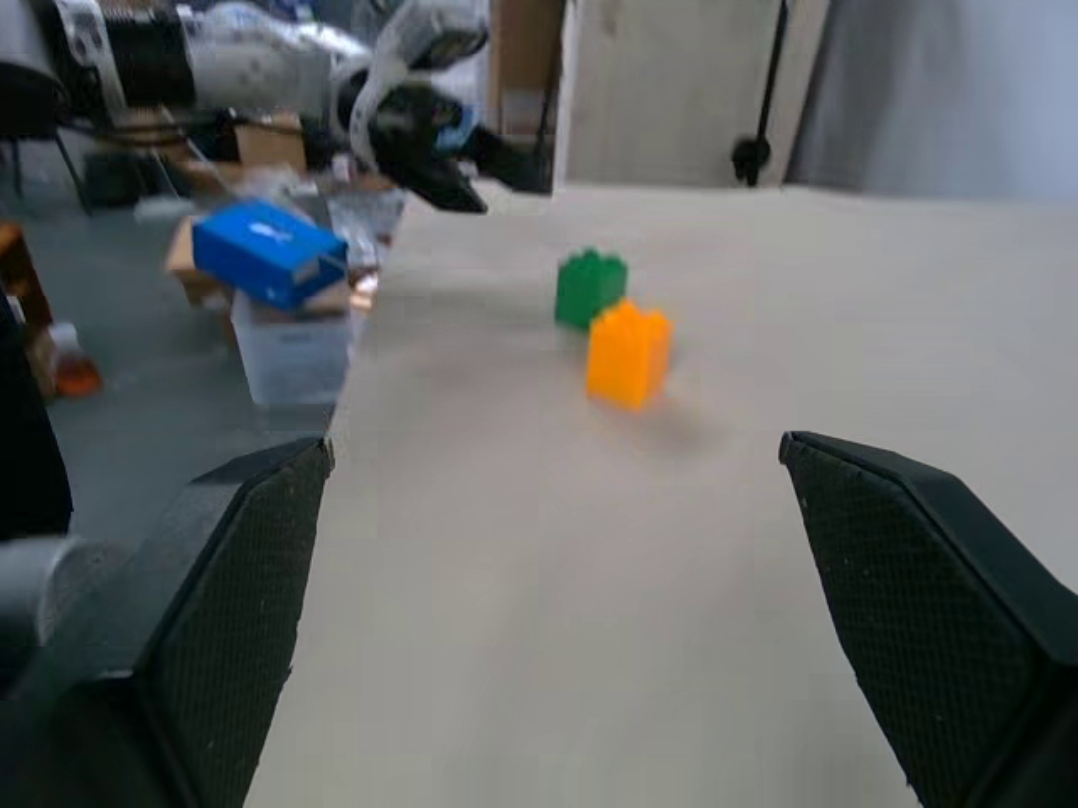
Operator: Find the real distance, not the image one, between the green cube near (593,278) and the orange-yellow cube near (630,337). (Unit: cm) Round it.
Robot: Just about 8 centimeters.
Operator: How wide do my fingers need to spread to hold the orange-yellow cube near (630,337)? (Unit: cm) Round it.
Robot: I'd put it at 4 centimeters.
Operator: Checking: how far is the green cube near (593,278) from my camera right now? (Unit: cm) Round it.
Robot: It's about 39 centimeters away.
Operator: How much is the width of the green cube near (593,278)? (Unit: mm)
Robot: About 42 millimeters, judging by the image.
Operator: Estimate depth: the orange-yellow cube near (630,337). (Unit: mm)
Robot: Approximately 322 millimeters.
